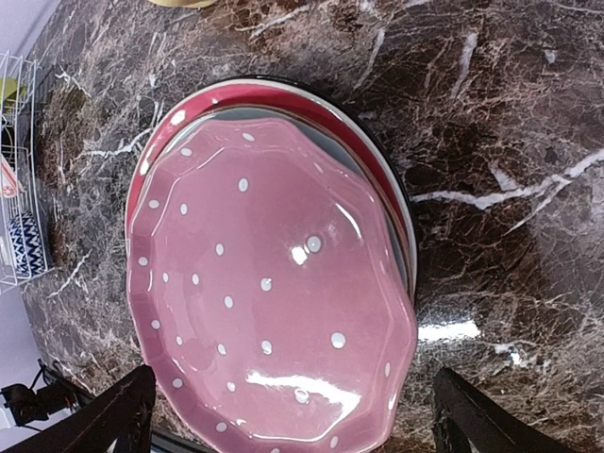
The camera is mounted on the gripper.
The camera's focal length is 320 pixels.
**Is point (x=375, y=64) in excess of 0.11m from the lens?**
Yes.

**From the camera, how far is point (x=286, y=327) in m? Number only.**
0.150

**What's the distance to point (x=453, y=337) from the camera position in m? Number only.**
0.164

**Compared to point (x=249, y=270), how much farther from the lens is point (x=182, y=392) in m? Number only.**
0.031

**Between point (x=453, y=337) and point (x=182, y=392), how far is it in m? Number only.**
0.177

